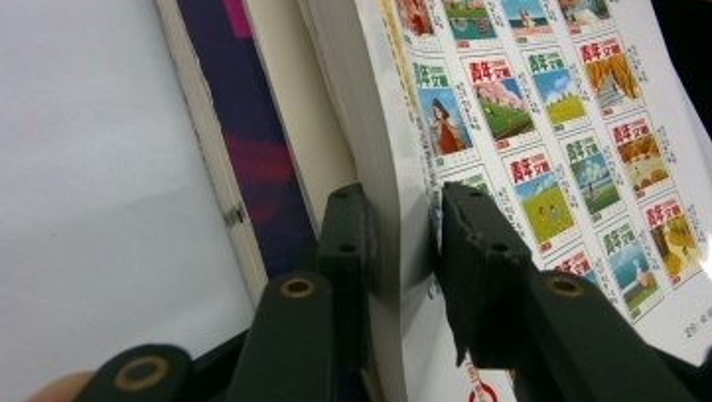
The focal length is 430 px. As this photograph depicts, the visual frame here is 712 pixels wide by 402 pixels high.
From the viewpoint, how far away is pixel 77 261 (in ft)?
0.310

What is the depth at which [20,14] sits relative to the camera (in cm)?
10.1

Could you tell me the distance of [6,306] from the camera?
87 millimetres

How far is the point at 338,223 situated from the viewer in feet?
0.281

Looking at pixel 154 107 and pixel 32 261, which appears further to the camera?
pixel 154 107

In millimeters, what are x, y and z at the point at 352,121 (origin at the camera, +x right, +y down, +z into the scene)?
(-1, -20, 106)

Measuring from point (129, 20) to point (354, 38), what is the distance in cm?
6.3

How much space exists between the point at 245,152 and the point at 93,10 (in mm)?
54

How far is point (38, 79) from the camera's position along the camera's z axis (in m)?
0.099

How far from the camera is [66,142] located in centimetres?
9.9

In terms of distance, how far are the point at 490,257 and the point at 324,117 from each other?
0.058 metres

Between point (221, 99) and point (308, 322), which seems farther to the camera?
point (221, 99)

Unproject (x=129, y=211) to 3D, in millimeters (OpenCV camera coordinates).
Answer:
(-53, 3, 102)

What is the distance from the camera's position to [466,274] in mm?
81

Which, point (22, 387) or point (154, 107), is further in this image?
point (154, 107)

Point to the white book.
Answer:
(547, 101)

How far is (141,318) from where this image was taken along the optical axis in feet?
0.322

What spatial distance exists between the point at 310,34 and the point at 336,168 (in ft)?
0.128
